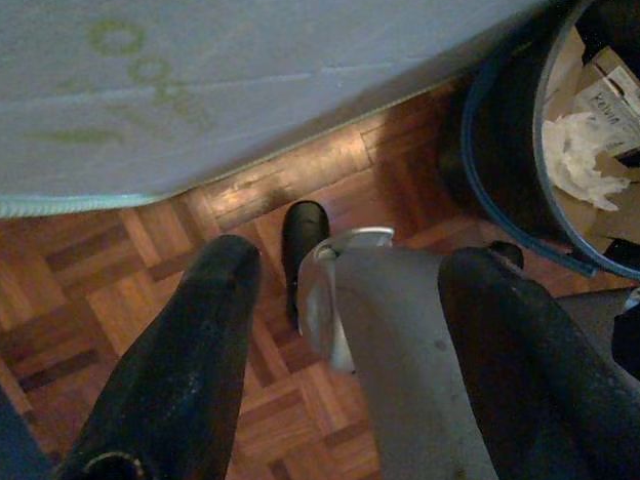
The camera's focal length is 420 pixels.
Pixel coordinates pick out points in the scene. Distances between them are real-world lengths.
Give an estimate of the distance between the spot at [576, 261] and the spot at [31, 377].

71.5 cm.

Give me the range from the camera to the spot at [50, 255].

57.1 cm.

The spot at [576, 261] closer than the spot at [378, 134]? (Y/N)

Y.

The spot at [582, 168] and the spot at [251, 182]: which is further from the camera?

The spot at [251, 182].

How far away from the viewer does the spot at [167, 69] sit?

15.4 cm.

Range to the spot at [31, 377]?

59.4 cm.

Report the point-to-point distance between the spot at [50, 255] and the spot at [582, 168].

68.6 cm.

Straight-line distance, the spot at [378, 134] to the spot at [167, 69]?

46.9 cm.

